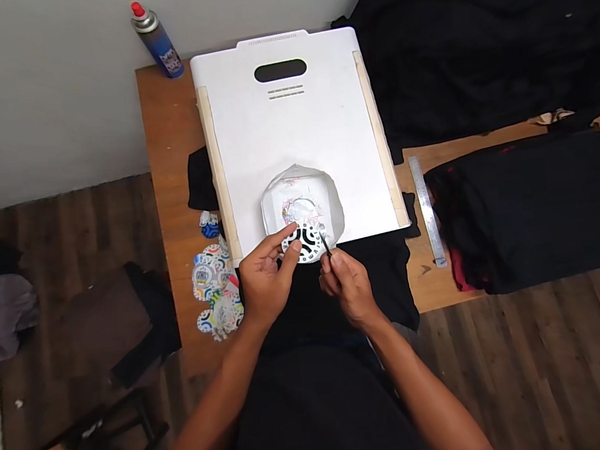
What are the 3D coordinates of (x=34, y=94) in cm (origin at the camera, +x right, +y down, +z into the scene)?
(-141.6, -69.8, 139.7)

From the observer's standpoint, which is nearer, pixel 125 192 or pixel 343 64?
pixel 343 64

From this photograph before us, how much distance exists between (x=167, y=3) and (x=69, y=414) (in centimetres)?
187.5

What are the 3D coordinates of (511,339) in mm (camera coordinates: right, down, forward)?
(1177, 638, 1459)

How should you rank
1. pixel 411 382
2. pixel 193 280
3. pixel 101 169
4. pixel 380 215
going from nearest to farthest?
pixel 411 382
pixel 380 215
pixel 193 280
pixel 101 169

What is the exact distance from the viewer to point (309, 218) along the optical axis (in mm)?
566

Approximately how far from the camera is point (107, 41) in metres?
1.519

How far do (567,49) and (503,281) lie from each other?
0.563 meters

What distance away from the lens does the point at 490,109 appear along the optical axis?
69.3cm

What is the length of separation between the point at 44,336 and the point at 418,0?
2179 millimetres

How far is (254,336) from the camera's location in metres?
0.358

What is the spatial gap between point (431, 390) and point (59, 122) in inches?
84.85

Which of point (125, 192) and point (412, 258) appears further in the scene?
point (125, 192)

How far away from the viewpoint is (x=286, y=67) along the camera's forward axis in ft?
2.032

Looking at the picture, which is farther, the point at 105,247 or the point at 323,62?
the point at 105,247

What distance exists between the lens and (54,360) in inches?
53.67

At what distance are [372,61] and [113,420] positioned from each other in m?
1.891

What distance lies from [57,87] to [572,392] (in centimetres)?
333.5

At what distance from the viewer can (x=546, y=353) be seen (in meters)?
1.479

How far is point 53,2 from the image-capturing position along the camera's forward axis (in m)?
1.291

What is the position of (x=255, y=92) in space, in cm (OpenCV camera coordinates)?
(-10.3, -31.0, 60.9)

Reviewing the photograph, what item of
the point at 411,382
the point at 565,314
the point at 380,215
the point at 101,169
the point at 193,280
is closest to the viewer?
the point at 411,382

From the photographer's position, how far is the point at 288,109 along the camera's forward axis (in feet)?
1.981
